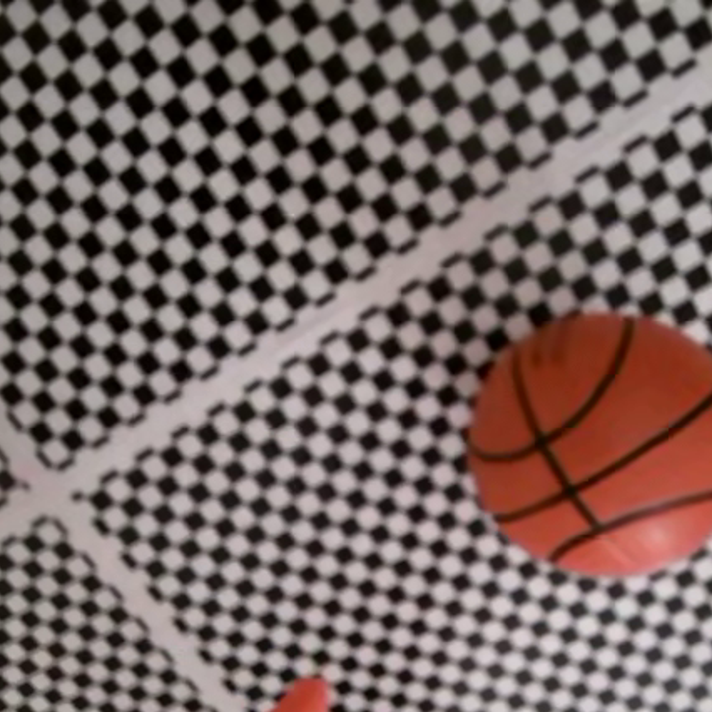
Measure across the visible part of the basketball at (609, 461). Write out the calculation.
Physical size: about 5.7 cm
Edges: (609, 315), (609, 574)
Apparent size = 574 - 315 = 259 px
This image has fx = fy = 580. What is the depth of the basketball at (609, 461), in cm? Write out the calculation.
Distance = focal length * physical size / apparent size = 580 * 5.7 / 259 = 12.8 cm
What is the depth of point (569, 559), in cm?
12.8
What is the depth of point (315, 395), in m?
0.18
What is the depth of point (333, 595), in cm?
20.0
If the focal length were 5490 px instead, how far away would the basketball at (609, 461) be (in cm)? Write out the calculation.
Distance = focal length * physical size / apparent size = 5490 * 5.7 / 259 = 120.8 cm
